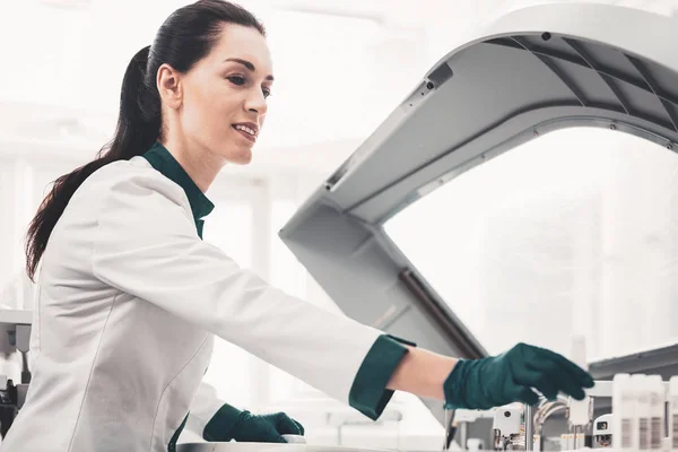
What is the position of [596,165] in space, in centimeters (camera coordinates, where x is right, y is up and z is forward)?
(65, 15, 214)

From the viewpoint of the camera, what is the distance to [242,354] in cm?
616

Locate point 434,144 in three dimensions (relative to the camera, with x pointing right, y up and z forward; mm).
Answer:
(199, 171, 1765)

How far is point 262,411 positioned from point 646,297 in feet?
12.8

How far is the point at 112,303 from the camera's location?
4.12 ft

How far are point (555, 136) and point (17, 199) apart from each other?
16.1 ft

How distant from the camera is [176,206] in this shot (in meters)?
1.20

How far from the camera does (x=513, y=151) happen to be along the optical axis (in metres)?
1.85

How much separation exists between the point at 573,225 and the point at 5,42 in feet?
12.5

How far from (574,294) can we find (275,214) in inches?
134

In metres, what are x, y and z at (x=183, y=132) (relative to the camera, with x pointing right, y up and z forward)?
(-0.26, 0.16, 1.44)

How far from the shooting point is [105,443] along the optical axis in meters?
1.25

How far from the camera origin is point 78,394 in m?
1.24

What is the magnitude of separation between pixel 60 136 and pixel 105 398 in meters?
5.00

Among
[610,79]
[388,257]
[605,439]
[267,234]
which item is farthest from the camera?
[267,234]

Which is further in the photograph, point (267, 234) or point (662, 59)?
point (267, 234)

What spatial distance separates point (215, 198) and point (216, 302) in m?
5.40

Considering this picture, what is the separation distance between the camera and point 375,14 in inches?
204

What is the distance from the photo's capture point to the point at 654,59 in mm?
1063

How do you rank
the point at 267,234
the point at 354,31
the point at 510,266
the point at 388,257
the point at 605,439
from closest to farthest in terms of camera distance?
the point at 605,439
the point at 388,257
the point at 510,266
the point at 354,31
the point at 267,234

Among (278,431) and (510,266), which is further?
(510,266)

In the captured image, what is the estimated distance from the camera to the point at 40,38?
519cm
